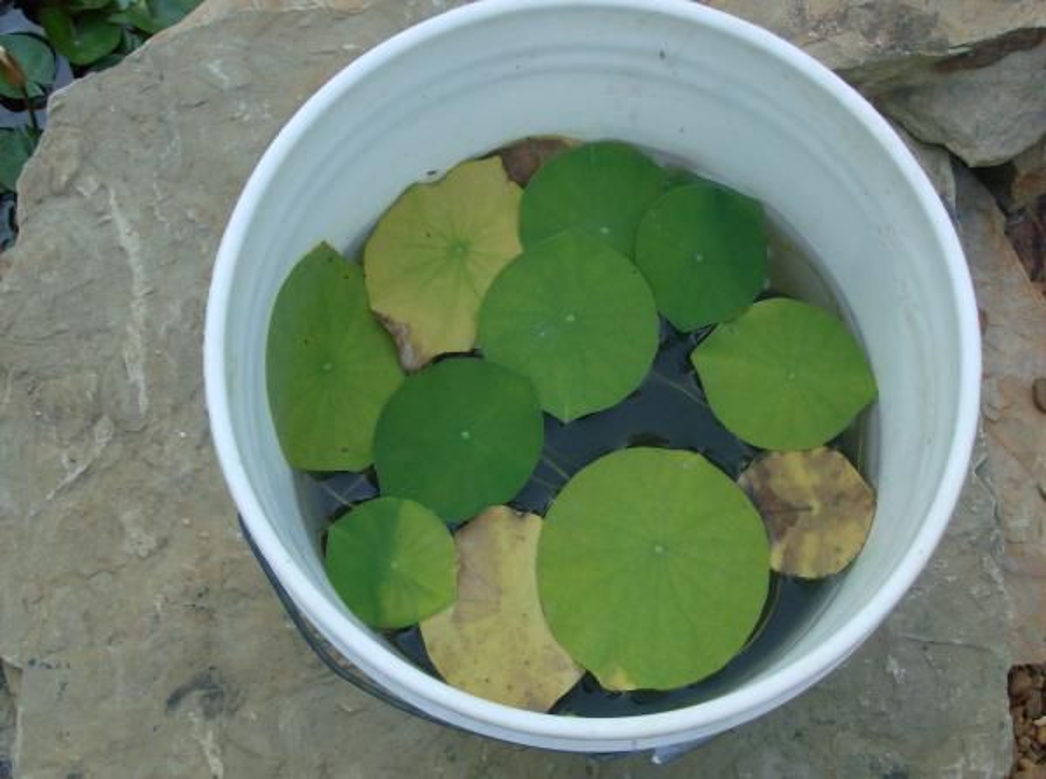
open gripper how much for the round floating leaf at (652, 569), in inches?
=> The real-world width of the round floating leaf at (652, 569) is close to 4 in.
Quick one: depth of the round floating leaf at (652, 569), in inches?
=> In this image, the depth of the round floating leaf at (652, 569) is roughly 31 in.
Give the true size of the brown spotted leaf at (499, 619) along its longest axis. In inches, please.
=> The estimated length of the brown spotted leaf at (499, 619) is 3 in.
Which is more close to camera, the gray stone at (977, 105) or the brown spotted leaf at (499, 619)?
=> Of the gray stone at (977, 105) and the brown spotted leaf at (499, 619), nearest the camera position is the brown spotted leaf.
